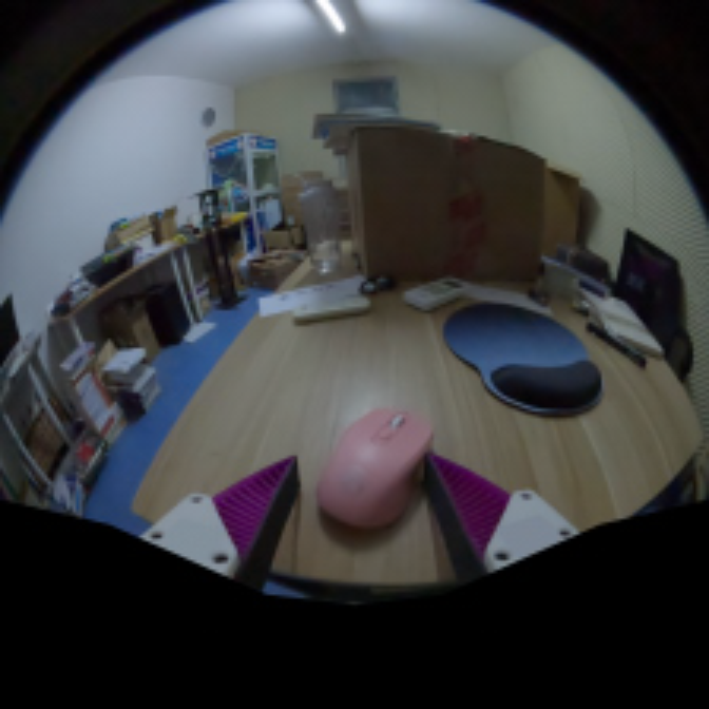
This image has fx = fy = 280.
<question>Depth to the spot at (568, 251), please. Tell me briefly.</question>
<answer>Roughly 134.7 cm from the viewpoint.</answer>
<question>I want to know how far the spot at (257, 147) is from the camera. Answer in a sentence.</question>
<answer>I'd estimate 252.2 cm.</answer>
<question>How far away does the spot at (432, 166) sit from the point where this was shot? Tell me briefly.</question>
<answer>Close to 40.2 cm.</answer>
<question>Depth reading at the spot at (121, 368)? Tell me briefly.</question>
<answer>Somewhere near 109.6 cm.</answer>
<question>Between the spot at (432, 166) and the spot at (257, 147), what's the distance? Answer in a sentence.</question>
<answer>I'd say 333.6 cm.</answer>
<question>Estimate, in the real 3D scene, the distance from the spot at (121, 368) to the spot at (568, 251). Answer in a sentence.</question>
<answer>I get 283.8 cm.</answer>
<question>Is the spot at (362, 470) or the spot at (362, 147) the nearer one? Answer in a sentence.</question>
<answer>The spot at (362, 470) is in front.</answer>
